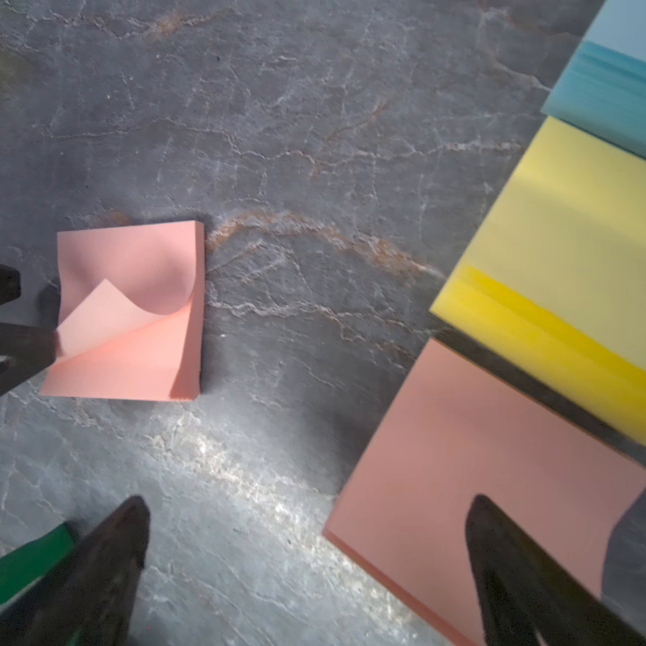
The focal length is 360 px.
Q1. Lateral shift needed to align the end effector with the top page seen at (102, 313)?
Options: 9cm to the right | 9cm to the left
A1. 9cm to the left

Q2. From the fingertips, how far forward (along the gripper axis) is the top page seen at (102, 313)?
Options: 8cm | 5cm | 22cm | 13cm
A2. 8cm

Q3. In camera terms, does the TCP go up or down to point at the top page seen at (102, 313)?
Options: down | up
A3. up

